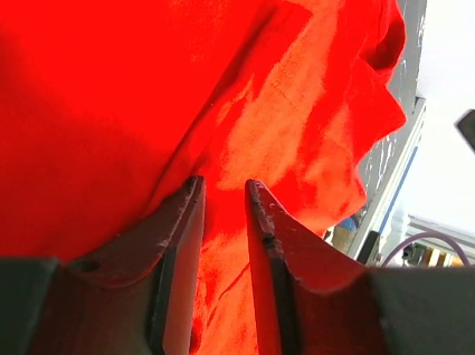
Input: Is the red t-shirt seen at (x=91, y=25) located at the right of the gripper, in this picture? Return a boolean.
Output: false
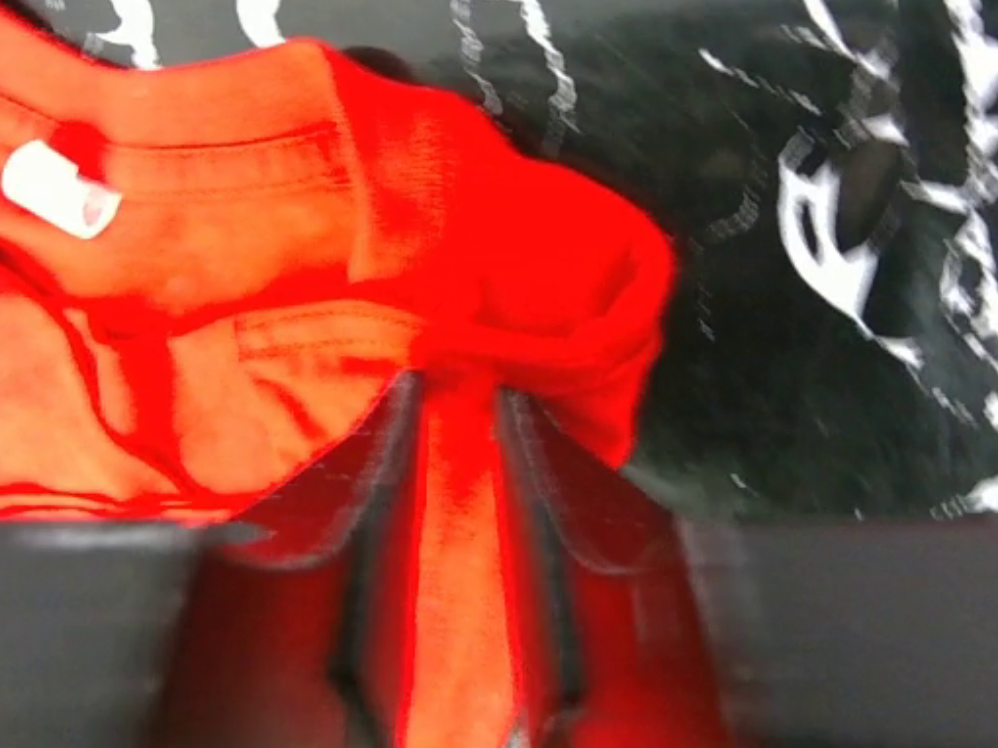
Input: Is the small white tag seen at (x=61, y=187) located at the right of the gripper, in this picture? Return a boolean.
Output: false
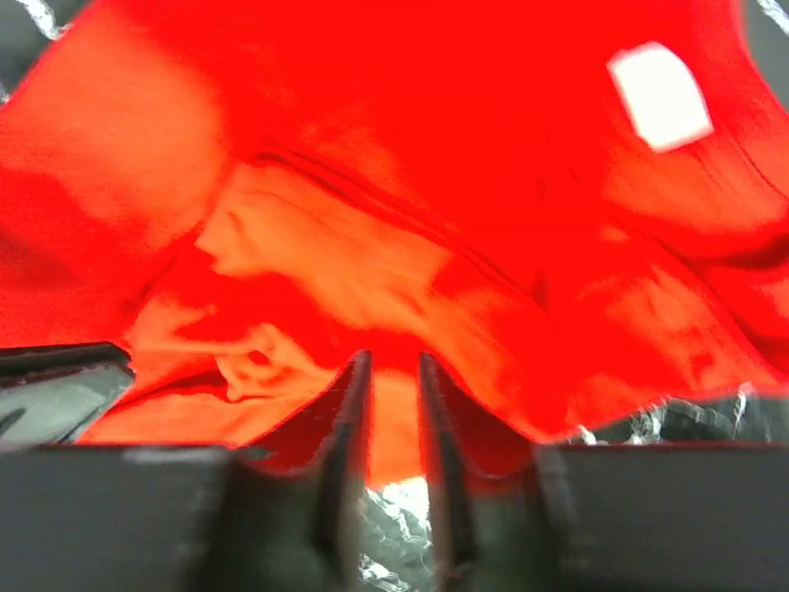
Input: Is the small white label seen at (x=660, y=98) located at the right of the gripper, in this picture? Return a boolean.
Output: true
